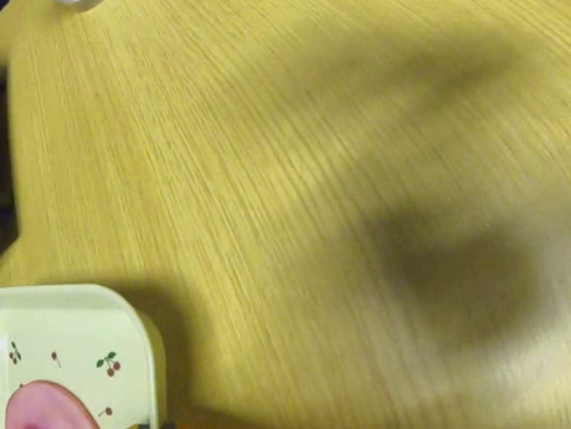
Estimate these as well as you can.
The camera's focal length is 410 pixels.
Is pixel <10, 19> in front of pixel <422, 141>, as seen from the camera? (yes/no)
No.
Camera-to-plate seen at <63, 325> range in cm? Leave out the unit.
16.8
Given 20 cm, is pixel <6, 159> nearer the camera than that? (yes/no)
No.
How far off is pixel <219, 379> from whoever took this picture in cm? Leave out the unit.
16.4
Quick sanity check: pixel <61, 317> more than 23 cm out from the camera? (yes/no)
No.
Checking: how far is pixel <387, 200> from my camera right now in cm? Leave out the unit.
15.1
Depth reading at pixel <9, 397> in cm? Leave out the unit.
16.7
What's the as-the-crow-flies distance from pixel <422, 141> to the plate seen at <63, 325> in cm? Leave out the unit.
18.6
